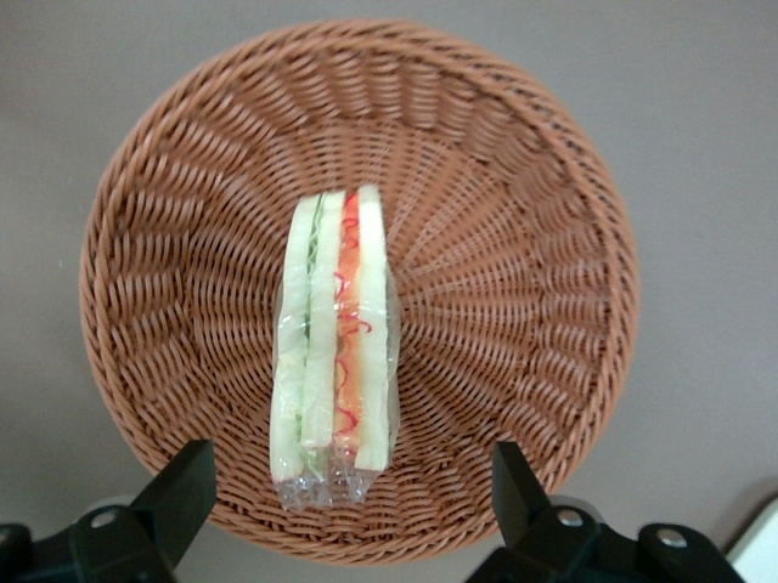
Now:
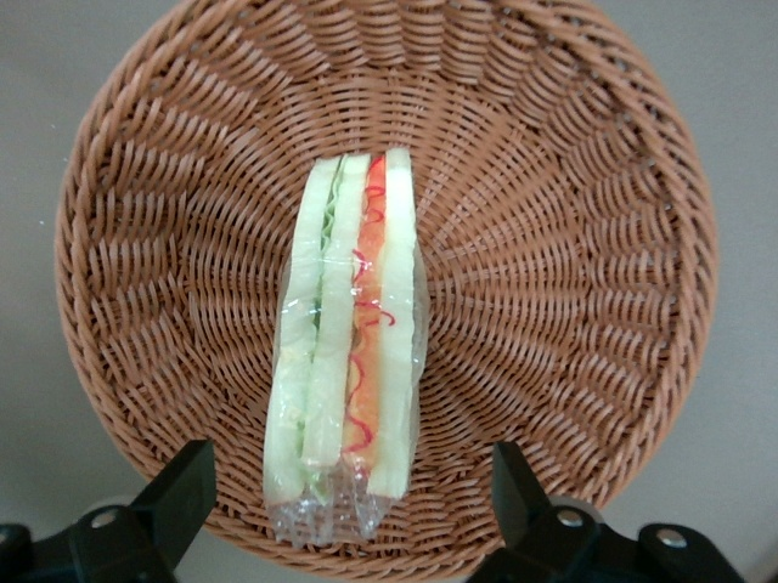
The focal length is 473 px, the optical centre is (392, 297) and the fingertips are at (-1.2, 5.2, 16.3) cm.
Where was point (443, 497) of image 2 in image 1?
[427, 486]
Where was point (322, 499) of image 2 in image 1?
[319, 474]
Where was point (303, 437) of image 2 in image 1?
[301, 426]
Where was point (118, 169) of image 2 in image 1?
[132, 215]
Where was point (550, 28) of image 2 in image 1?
[483, 85]
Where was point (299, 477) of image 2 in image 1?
[299, 458]
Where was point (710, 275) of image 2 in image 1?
[633, 277]
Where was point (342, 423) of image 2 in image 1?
[332, 412]
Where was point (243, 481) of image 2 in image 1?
[250, 482]
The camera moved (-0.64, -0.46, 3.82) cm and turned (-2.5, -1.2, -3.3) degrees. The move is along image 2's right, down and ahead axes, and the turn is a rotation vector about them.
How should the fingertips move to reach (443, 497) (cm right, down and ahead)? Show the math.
Same point in image 1: (427, 486)
Lens distortion: small
Corrected for the turn = (427, 486) rotated by (2.5, 1.2, 3.3) degrees = (426, 465)
Disparity in y = 465 - 497 = -32 px
Pixels from centre = 465 - 297 = 168 px
Depth = (focal length * move down - pixels from centre * move ahead) / disparity = (473 * (-0.46) - 168 * 3.82) / (-32) = (-217.58 - 641.76) / (-32) = -859.34 / (-32) = 26.9 cm
Right of the camera = (x - centre x) * depth / focal length = (443 - 392) * 26.9 / 473 = 2.9 cm
Down from the camera = (y - centre y) * depth / focal length = (497 - 297) * 26.9 / 473 = 11.4 cm
From the fingertips = (right, down, depth) - fingertips = (2.9, 11.4, 26.9) - (-1.2, 5.2, 16.3) = (4.1, 6.2, 10.6) cm
Between the fingers? no
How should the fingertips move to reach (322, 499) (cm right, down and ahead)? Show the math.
Same point in image 1: (319, 474)
Lens distortion: small
Corrected for the turn = (319, 474) rotated by (2.5, 1.2, 3.3) degrees = (321, 446)
Disparity in y = 446 - 499 = -53 px
Pixels from centre = 446 - 297 = 149 px
Depth = (focal length * move down - pixels from centre * move ahead) / disparity = (473 * (-0.46) - 149 * 3.82) / (-53) = (-217.58 - 569.18) / (-53) = -786.76 / (-53) = 14.8 cm
Right of the camera = (x - centre x) * depth / focal length = (322 - 392) * 14.8 / 473 = -2.2 cm
Down from the camera = (y - centre y) * depth / focal length = (499 - 297) * 14.8 / 473 = 6.3 cm
From the fingertips = (right, down, depth) - fingertips = (-2.2, 6.3, 14.8) - (-1.2, 5.2, 16.3) = (-1.0, 1.1, -1.5) cm
Between the fingers? yes
